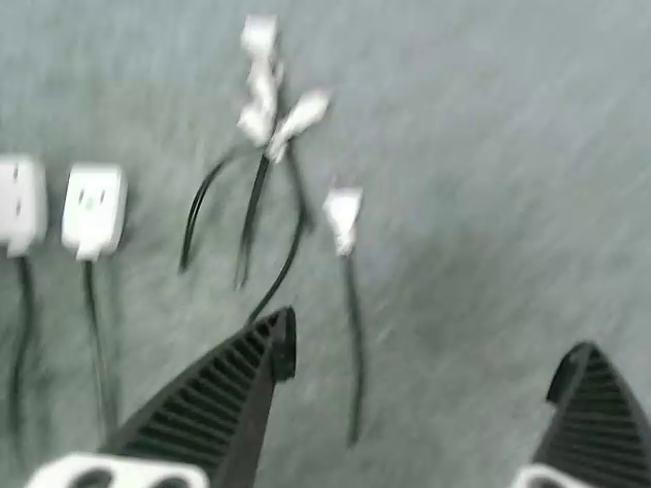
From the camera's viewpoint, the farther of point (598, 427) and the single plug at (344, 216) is the single plug at (344, 216).
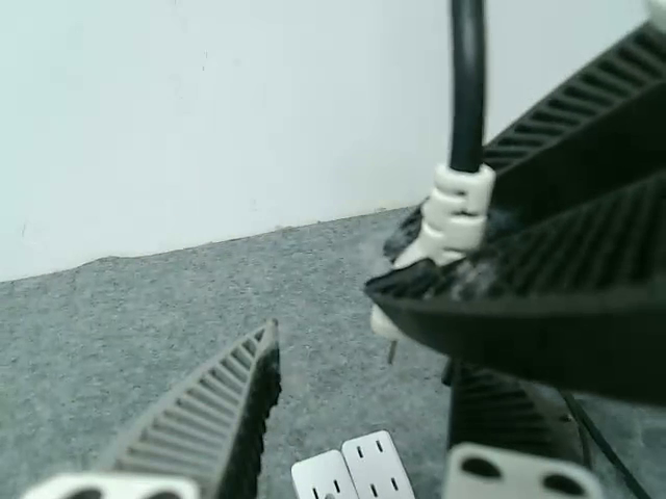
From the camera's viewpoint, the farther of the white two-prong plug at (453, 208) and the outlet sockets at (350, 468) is the outlet sockets.
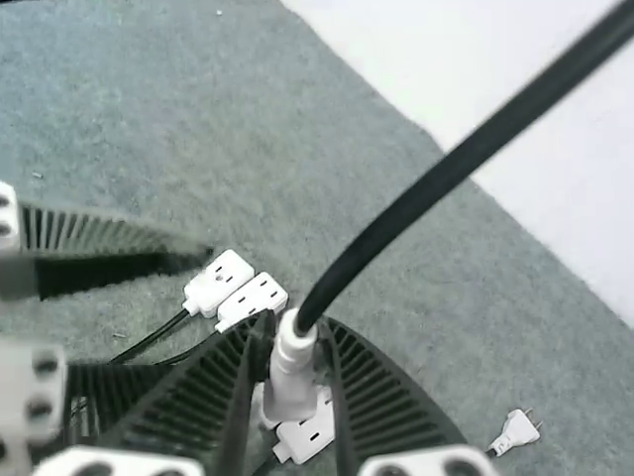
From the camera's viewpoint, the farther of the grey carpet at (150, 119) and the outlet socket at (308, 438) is the grey carpet.
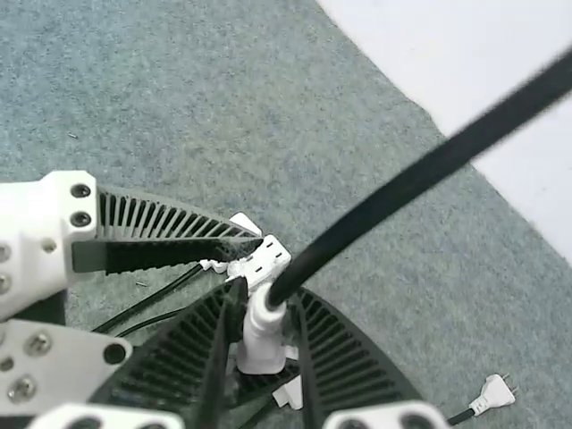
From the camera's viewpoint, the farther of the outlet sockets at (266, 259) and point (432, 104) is point (432, 104).
